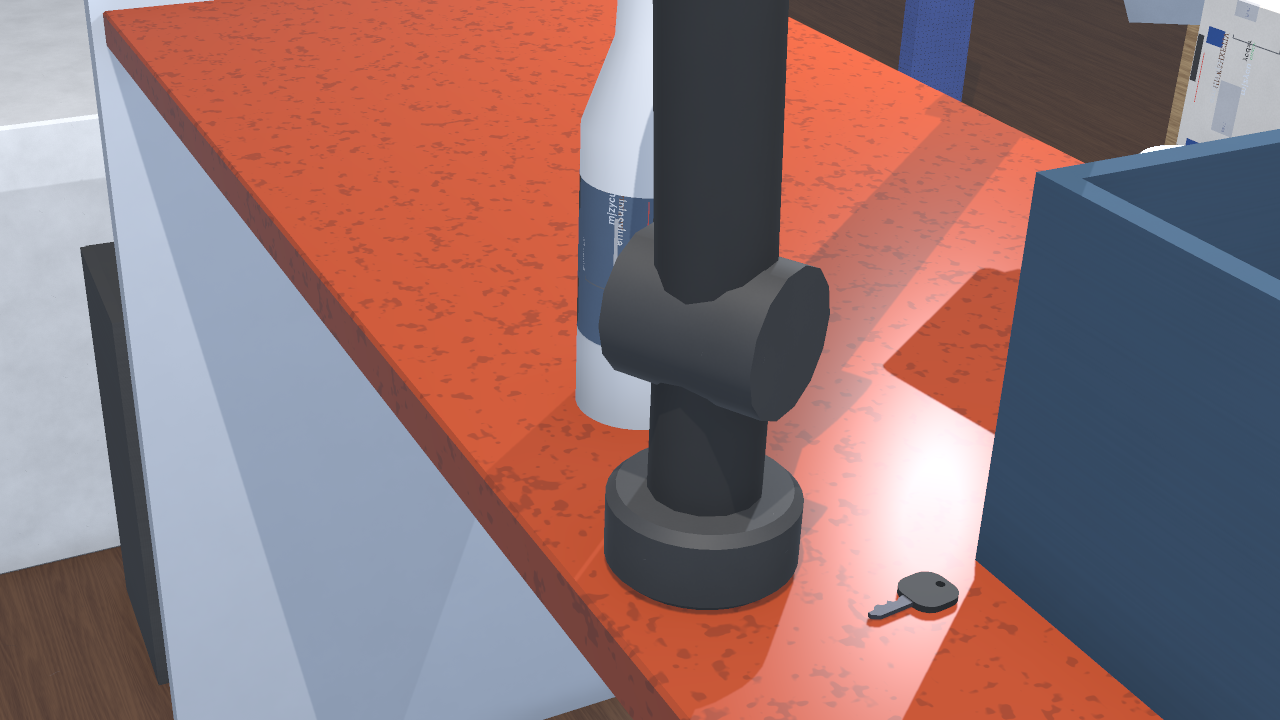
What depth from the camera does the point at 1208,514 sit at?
1.804ft

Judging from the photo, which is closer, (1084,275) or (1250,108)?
(1084,275)

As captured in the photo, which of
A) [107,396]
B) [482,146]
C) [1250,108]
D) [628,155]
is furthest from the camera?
[107,396]

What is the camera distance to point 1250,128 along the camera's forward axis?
29.55 inches

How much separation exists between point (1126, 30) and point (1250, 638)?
4.212m

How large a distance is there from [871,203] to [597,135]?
13.76 inches

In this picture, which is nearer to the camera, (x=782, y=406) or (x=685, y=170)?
(x=685, y=170)

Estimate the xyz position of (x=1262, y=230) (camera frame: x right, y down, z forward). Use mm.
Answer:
(246, -51, 650)

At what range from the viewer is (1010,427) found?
63.7cm

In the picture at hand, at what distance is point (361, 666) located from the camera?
1731mm

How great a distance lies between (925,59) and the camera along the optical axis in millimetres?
3119

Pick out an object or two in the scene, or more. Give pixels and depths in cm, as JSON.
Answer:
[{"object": "key", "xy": [919, 595], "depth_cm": 64.6}]

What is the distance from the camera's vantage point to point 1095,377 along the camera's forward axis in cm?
58.7

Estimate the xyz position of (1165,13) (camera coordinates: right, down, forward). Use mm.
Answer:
(328, -216, 1024)

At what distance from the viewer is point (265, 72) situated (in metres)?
1.194

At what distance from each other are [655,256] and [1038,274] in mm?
141

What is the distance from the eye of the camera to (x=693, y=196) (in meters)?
0.568

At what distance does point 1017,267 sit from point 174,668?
3.363ft
